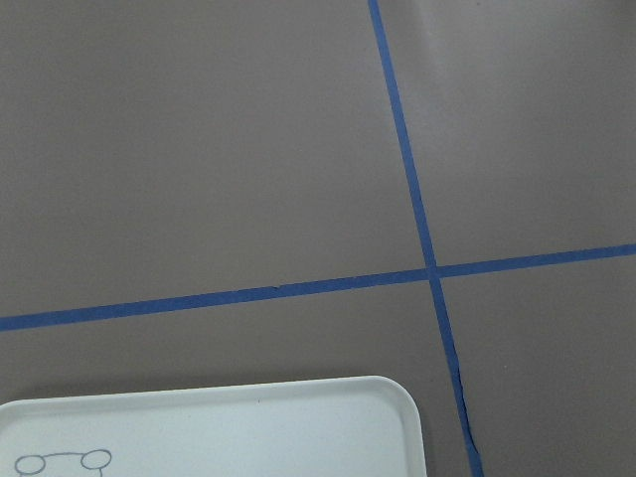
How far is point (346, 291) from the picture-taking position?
14.76 inches

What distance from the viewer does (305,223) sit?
0.386 meters

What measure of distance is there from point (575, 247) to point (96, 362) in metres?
0.412

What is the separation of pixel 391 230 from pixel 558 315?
16.4cm

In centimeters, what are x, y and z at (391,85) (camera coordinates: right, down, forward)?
(6.9, -14.8, 44.1)

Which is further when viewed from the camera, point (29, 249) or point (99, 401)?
point (29, 249)

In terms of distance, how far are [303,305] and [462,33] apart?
328 millimetres

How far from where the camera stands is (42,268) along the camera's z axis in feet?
1.120

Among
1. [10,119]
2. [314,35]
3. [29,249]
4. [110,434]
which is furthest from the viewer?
[314,35]

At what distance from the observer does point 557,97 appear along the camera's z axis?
47.1 centimetres

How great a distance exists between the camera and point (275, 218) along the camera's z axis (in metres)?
0.383

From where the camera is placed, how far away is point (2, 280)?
1.098ft

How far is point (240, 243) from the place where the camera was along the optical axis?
0.372 m

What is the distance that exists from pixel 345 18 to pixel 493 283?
0.953 feet

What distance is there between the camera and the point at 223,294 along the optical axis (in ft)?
1.175

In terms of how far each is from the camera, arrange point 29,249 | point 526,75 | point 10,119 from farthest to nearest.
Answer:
point 526,75, point 10,119, point 29,249

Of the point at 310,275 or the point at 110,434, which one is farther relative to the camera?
the point at 310,275

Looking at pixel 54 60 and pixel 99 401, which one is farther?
pixel 54 60

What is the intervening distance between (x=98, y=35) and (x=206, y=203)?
7.23 inches

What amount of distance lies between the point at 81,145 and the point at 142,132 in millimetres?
48

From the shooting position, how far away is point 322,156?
0.407m

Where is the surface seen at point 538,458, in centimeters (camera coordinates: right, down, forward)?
(17.2, 17.1, 36.1)

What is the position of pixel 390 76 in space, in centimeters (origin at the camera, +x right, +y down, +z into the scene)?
(6.9, -15.9, 44.4)
